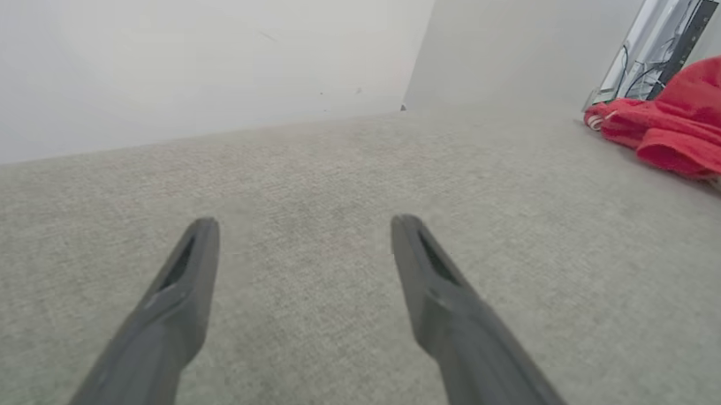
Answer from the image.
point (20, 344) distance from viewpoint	11 cm
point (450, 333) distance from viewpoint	8 cm
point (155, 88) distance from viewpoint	36 cm
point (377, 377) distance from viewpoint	13 cm
